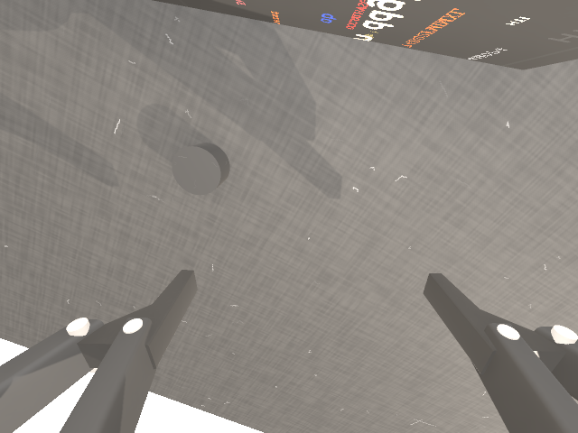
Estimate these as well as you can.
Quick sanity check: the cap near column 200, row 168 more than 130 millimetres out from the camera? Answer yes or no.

No

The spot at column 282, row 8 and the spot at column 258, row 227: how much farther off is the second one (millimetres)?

47 millimetres

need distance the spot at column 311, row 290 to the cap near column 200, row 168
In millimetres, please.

86 millimetres

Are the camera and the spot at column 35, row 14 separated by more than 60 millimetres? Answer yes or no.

Yes

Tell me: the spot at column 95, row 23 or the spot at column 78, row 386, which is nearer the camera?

The spot at column 95, row 23

